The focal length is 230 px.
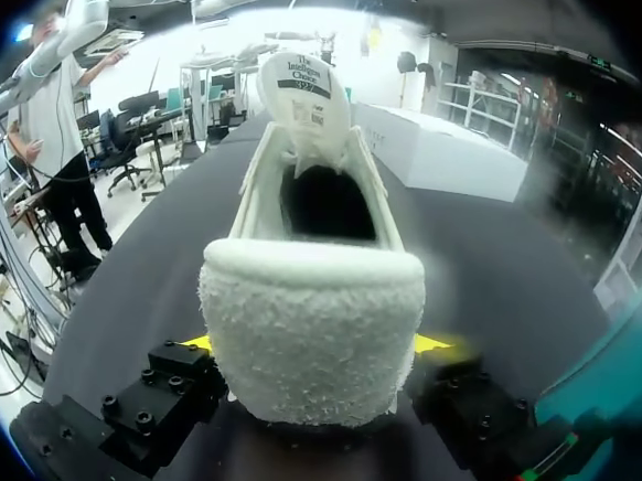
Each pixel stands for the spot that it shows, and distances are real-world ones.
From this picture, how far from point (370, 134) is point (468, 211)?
0.295 metres

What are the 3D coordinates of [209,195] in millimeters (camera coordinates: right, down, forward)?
(-153, -62, 290)

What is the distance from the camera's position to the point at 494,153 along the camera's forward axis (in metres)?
0.304

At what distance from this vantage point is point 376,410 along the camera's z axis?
2.54 inches

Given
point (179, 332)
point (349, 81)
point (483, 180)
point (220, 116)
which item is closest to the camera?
point (179, 332)

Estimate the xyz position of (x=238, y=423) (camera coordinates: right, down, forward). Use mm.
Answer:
(-45, 100, 93)

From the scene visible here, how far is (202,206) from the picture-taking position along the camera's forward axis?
267 millimetres

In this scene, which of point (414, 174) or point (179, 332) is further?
point (414, 174)

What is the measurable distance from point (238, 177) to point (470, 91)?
4.606 meters

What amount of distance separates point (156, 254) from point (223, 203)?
0.362ft

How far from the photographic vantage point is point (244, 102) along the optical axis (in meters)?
3.318

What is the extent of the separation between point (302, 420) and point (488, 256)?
26.2cm

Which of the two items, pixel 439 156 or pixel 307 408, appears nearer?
pixel 307 408

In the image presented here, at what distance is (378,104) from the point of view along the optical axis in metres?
3.936

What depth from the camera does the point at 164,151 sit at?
10.076 feet

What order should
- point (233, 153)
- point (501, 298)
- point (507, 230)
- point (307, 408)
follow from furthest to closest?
1. point (233, 153)
2. point (507, 230)
3. point (501, 298)
4. point (307, 408)

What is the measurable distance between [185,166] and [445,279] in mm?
2010

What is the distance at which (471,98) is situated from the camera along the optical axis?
2824 millimetres

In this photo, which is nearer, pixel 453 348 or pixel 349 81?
pixel 453 348

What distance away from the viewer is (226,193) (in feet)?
0.969

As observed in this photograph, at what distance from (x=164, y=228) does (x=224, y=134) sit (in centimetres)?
225.7

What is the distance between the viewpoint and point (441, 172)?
33.1 centimetres

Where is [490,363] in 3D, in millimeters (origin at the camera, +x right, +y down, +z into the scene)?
(127, 90, 121)
